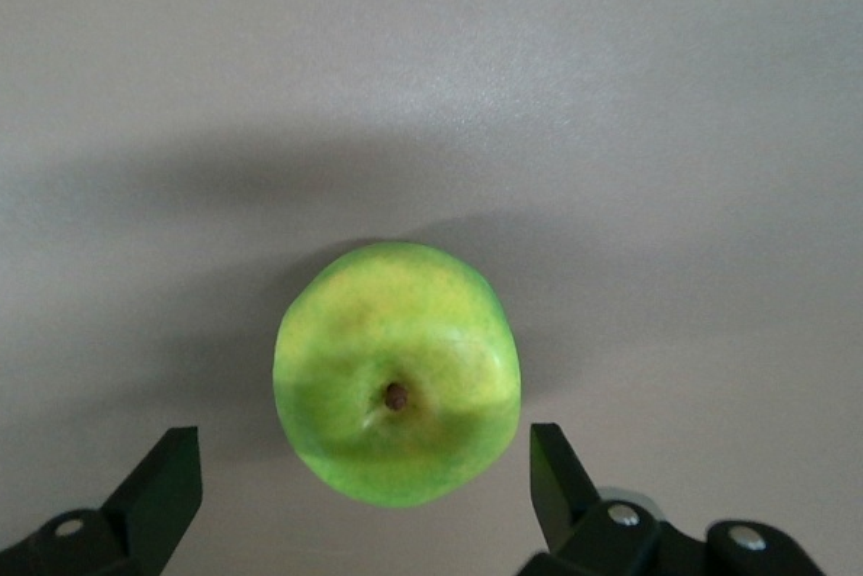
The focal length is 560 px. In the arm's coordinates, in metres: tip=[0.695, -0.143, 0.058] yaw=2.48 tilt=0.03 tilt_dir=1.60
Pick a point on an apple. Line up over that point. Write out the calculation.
Apple: at (396, 375)
Going straight down, the gripper lands at: (365, 435)
Gap right in the image ≈ 0.009 m
Gap up in the image ≈ 0.017 m
Image right, in the arm's axes = (cos(yaw), sin(yaw)) = (cos(2.48), sin(2.48)) = (-0.789, 0.614)
Image up, in the arm's axes = (-sin(yaw), cos(yaw)) = (-0.614, -0.789)
Move = gap right * image right + gap up * image up = 0.009 * (-0.789, 0.614) + 0.017 * (-0.614, -0.789) = (-0.018, -0.008) m
Goal = tip + move = (0.695, -0.143) + (-0.018, -0.008) = (0.677, -0.151) m
Distance to move = sqrt((-0.018)^2 + (-0.008)^2) = 0.01970 m
Already lined up (within 0.02 m)? 0.01970 < 0.02, so yes
